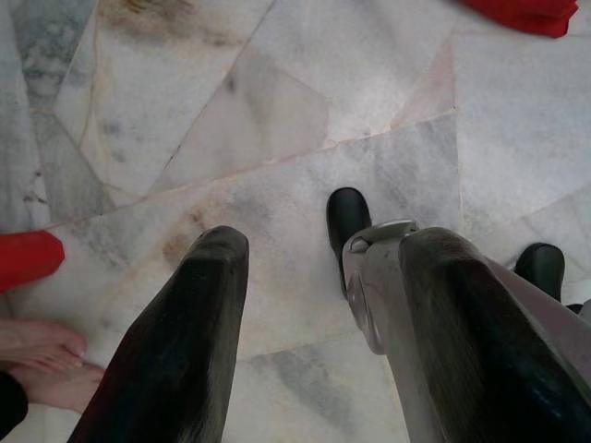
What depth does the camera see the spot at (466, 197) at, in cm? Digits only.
60.0

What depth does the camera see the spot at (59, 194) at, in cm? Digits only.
64.3

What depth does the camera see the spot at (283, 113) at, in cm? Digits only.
60.4

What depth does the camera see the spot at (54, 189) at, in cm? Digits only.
64.3

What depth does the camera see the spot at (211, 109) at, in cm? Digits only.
61.2

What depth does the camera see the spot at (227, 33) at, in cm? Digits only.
60.5

